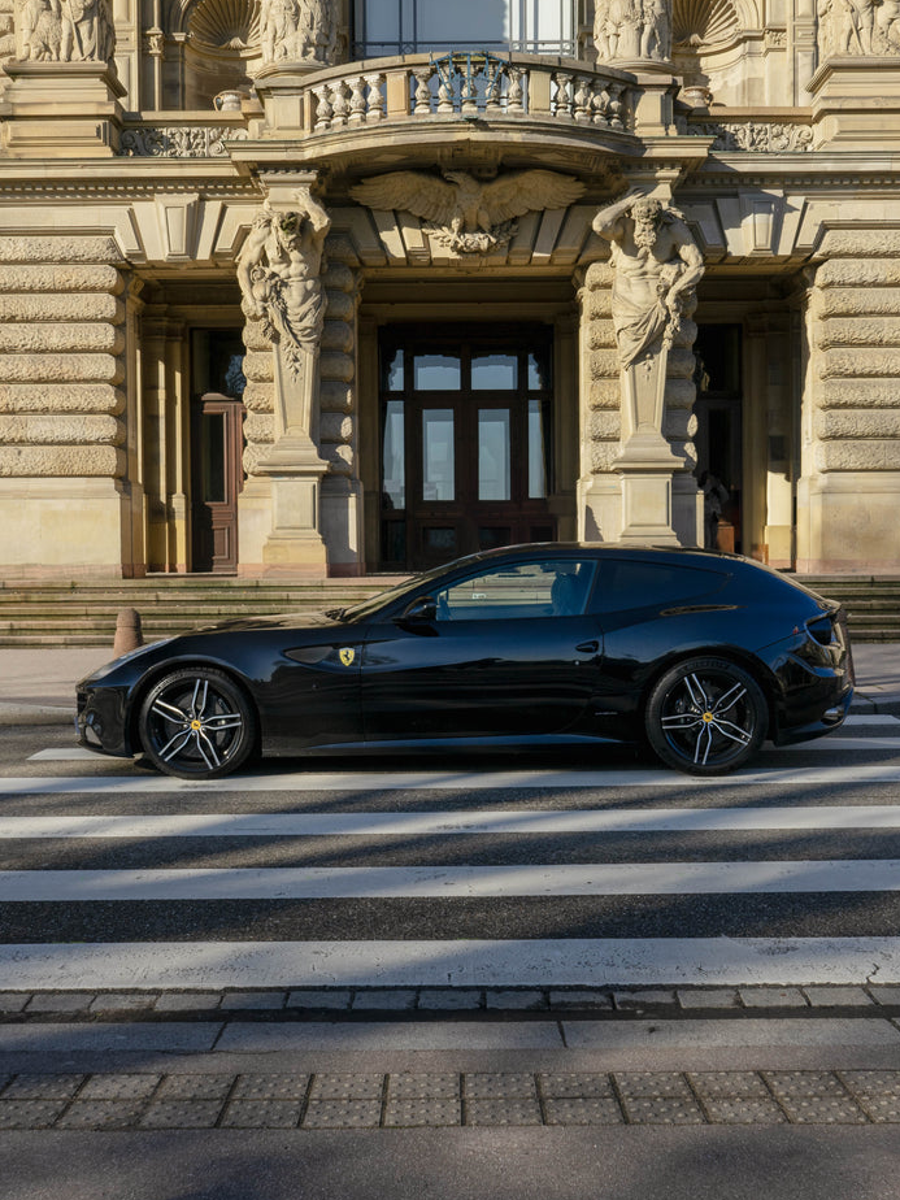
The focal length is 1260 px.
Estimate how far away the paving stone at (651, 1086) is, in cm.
348.0
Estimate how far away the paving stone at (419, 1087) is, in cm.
349.4
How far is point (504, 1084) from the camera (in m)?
3.487
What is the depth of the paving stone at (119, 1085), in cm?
348.4
